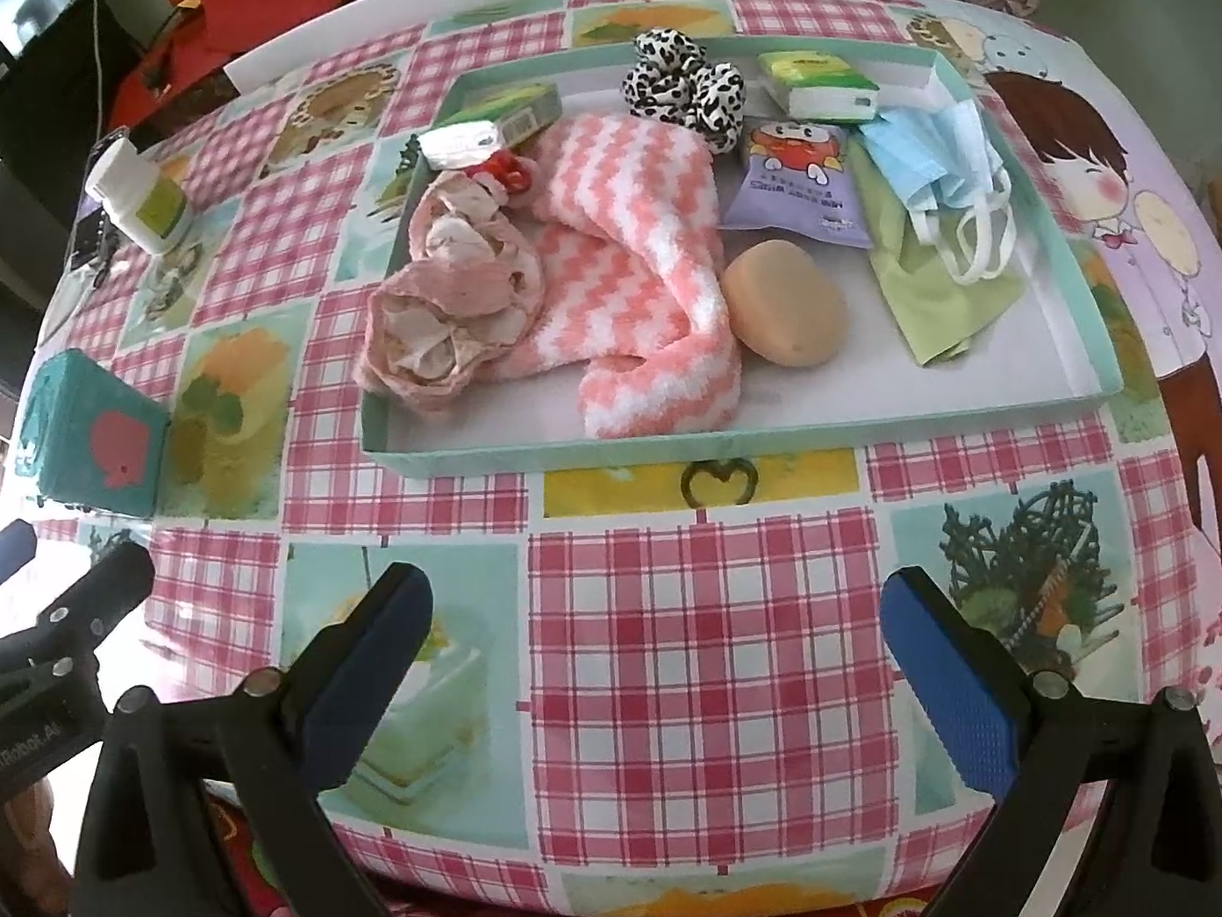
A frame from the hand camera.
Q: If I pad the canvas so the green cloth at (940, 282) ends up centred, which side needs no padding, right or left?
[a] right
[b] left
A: [b]
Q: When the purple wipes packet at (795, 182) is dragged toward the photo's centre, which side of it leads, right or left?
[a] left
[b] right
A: [a]
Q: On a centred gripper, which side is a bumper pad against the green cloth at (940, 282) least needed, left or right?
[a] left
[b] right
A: [a]
